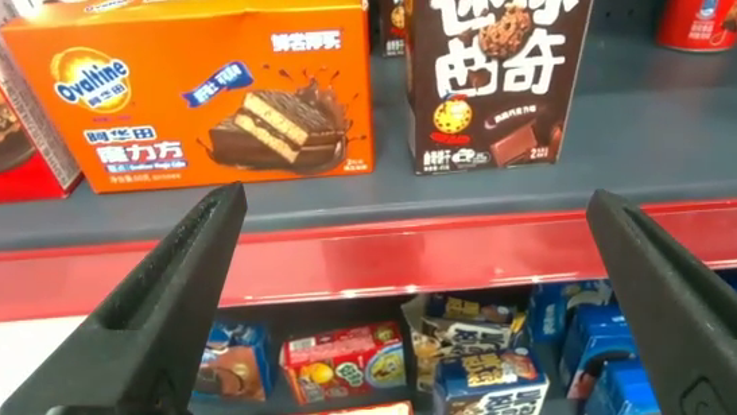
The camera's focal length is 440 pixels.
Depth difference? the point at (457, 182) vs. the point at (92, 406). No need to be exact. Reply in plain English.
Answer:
21 cm more distance.
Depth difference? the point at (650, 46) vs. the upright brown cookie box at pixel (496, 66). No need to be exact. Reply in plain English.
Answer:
20 cm more distance.
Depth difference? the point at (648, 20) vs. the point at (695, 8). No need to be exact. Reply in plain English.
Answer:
8 cm more distance.
